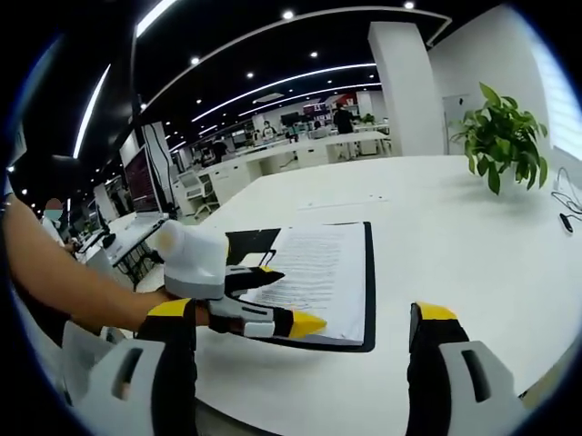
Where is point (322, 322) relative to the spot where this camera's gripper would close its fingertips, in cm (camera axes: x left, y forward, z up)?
(-2.4, 7.4, -5.3)

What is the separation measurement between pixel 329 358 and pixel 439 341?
6.32 inches

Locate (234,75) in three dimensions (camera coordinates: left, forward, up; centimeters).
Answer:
(153.2, 339.9, 350.1)

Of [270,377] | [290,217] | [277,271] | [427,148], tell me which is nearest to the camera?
[270,377]

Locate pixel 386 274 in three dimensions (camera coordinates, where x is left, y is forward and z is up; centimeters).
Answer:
(-14.8, 29.4, -8.9)

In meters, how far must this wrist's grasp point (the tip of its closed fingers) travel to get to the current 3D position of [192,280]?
0.105

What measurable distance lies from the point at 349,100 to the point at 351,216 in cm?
679.4

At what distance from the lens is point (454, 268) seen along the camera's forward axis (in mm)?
247

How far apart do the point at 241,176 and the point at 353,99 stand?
5.370 metres

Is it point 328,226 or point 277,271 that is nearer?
point 277,271

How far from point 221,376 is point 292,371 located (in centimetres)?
10.3

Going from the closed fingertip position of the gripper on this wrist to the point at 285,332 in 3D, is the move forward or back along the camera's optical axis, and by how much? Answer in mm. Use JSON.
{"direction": "forward", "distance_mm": 50}

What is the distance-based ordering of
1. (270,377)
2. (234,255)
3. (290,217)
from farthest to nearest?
(290,217) > (234,255) > (270,377)

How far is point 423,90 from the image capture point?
69.16 inches

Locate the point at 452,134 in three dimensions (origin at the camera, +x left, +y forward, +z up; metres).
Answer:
(-2.701, 2.293, 1.542)

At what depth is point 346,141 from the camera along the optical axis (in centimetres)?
227.2

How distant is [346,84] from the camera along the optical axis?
5068 mm

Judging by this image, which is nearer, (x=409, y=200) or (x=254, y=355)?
(x=254, y=355)

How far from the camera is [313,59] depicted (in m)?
3.453

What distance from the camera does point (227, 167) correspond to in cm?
265.4

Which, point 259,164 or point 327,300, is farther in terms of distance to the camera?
point 259,164

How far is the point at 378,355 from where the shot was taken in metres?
0.178

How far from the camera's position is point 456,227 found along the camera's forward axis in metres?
0.332

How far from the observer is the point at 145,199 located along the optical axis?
0.527 metres

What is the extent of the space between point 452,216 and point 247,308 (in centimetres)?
49.0

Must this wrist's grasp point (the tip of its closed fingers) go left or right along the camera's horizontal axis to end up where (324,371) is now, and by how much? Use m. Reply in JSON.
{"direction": "right", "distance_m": 0.027}

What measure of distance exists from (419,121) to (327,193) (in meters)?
2.456
